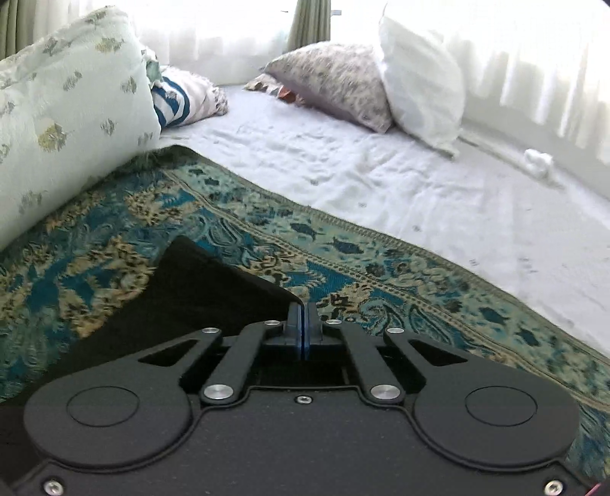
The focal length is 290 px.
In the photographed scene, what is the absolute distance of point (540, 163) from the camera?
2.117 feet

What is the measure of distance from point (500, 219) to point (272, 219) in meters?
0.38

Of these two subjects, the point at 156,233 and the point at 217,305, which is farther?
the point at 156,233

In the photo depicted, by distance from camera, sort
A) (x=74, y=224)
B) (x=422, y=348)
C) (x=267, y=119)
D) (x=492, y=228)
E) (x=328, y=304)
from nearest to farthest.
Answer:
(x=422, y=348) → (x=328, y=304) → (x=74, y=224) → (x=492, y=228) → (x=267, y=119)

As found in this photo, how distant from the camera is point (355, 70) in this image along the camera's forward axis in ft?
2.28

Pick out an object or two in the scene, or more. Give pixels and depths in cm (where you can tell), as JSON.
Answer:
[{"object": "black pants", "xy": [183, 289], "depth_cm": 21.6}, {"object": "large floral pillow", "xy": [68, 114]}, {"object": "white sheet", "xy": [381, 172], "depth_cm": 47.6}]

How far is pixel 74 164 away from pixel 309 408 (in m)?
0.44

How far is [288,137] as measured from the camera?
57.6 cm

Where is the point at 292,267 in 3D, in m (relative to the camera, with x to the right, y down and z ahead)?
(-0.011, 0.026, 0.272)

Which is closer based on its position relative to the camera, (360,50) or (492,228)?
(492,228)

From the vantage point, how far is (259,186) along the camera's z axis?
15.61 inches

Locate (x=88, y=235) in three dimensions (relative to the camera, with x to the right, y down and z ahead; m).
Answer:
(-0.262, -0.006, 0.274)

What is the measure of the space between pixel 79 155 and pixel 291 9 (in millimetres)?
1371

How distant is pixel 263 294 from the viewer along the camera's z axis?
21.8cm

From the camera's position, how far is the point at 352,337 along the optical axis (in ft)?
0.30

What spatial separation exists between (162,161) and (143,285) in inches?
11.12

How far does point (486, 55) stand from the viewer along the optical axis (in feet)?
2.83

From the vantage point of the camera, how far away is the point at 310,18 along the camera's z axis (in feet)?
3.61
